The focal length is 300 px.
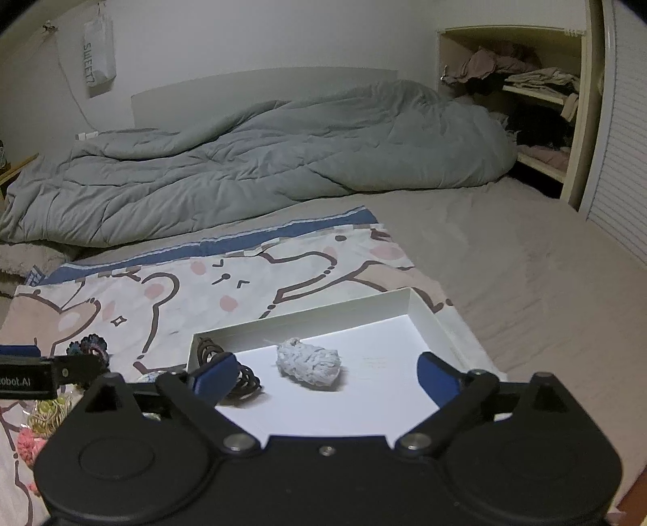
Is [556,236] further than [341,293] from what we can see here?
Yes

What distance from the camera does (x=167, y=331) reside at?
43.0 centimetres

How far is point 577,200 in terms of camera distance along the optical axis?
0.706m

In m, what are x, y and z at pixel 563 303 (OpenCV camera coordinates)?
(0.446, 0.043, 0.448)

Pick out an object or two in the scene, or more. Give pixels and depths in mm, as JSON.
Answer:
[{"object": "dark multicoloured scrunchie", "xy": [91, 346], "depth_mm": 339}, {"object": "shallow white box", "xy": [307, 319], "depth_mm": 401}, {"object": "rumpled grey duvet", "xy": [250, 158], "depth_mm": 803}, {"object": "pale grey knitted scrunchie", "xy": [309, 364], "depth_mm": 334}]

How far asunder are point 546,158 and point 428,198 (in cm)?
54.8

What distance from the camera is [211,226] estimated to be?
28.86 inches

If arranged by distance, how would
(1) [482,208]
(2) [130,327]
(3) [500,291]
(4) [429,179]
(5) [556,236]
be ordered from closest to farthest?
1. (2) [130,327]
2. (3) [500,291]
3. (5) [556,236]
4. (1) [482,208]
5. (4) [429,179]

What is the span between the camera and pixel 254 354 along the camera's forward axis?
39.2 cm

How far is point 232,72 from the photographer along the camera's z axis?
3.094ft

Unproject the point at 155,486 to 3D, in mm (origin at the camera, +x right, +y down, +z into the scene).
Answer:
(-31, 36, 37)

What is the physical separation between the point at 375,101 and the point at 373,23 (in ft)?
1.482

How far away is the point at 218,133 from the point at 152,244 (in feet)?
1.672

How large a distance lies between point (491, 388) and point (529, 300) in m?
0.503

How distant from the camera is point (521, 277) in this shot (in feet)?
1.684

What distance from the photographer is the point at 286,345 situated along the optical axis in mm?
358

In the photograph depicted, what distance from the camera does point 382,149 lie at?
0.857m

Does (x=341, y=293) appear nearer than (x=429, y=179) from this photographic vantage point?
Yes
